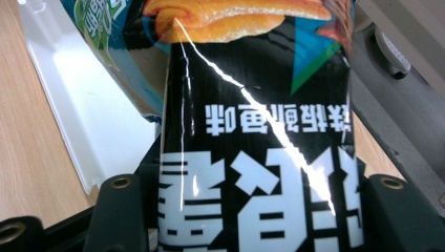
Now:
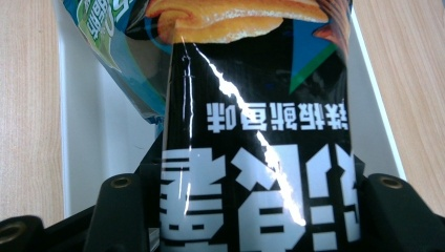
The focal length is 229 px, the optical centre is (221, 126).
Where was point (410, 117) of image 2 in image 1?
hidden
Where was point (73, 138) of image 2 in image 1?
[51, 88]
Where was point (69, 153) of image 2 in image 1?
[51, 94]
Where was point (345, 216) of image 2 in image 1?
moved
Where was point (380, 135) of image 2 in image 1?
hidden
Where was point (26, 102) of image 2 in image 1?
[15, 84]
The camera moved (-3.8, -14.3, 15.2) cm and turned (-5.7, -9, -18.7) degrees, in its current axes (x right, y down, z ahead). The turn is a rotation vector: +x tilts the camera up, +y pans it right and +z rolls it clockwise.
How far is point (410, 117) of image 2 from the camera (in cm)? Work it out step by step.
Match in image 1: hidden, so can't triangulate
Estimated depth: about 26.1 cm
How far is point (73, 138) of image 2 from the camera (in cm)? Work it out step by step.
Match in image 1: (51, 88)
Lens distortion: small
Without the rotation = (51, 88) rotated by (5.7, 9, 18.7) degrees = (119, 25)
Disparity in y = 25 - 138 = -113 px
Pixels from centre = 25 - 126 = -101 px
Depth = (focal length * move down - pixels from centre * move ahead) / disparity = (229 * (-14.3) - (-101) * 15.2) / (-113) = (-3274.7 - (-1535.2)) / (-113) = -1739.5 / (-113) = 15.4 cm
